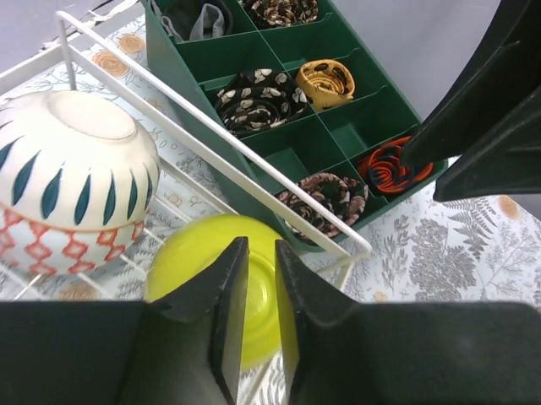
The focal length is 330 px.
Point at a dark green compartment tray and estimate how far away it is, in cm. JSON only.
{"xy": [327, 141], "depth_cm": 34.9}
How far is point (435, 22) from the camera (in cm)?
43.9
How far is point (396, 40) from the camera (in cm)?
47.7
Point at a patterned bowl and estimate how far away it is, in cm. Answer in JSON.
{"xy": [79, 162], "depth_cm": 18.9}
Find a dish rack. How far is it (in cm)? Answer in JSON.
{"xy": [68, 52], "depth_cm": 23.1}
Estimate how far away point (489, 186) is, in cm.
16.2
